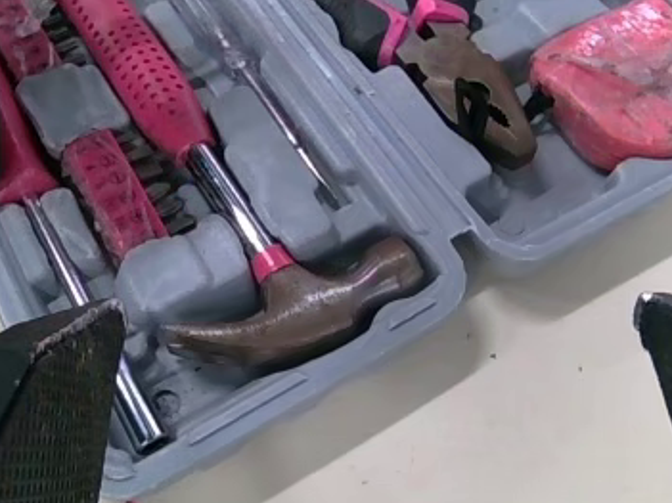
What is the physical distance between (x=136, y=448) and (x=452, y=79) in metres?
0.15

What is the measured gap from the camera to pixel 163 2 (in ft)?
0.90

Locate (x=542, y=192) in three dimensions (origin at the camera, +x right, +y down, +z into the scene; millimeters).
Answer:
(64, -18, 236)

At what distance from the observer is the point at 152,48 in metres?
0.26

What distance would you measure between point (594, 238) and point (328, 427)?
9.7 cm

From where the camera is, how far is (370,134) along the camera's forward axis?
0.24 metres

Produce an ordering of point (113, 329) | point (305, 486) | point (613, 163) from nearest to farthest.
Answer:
point (113, 329) < point (305, 486) < point (613, 163)

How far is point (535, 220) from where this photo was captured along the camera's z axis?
235 millimetres

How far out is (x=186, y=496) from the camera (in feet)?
0.65

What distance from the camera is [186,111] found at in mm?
242

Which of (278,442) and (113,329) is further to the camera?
(278,442)

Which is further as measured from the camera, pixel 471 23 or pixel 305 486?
pixel 471 23

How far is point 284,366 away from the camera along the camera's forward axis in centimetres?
20.6

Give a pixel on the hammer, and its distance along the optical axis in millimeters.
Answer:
[309,303], 211 millimeters

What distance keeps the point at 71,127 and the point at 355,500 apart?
0.484ft

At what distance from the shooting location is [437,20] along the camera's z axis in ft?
0.85

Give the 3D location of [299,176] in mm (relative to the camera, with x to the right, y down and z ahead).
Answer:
(-12, -23, 234)

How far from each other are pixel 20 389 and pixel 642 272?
7.81 inches
